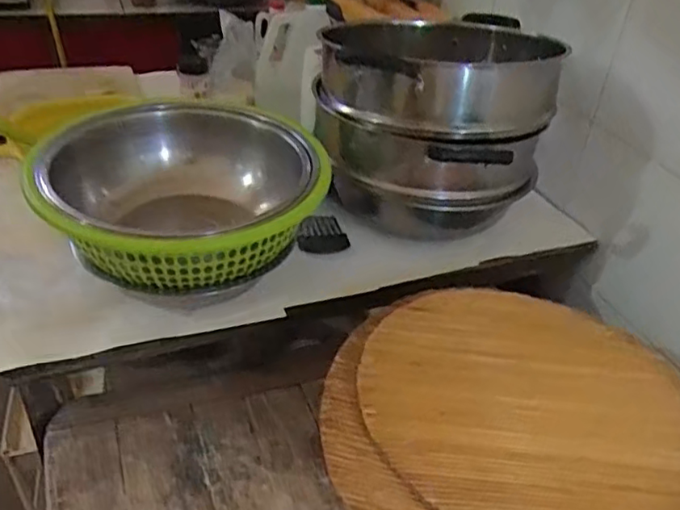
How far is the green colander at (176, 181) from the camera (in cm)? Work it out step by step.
Edges: (21, 185), (330, 185)
Real size: about 39.2 cm
Size in pixels = 330 - 21 = 309 px
Focal length: about 620 px
Depth = focal length * real size / size in pixels = 620 * 39.2 / 309 = 78.7 cm
